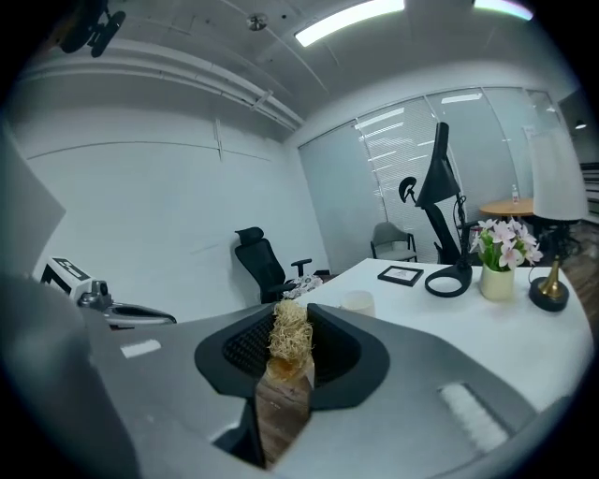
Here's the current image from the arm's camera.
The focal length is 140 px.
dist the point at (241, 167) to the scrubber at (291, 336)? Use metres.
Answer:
~1.885 m
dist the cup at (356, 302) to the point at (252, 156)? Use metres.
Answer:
~2.056 m
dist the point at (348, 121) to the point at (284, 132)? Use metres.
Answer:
~1.201 m
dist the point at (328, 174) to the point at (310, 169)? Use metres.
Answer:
~0.355 m
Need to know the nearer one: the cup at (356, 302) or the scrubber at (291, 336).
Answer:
The scrubber
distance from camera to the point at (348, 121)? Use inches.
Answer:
~67.5 in
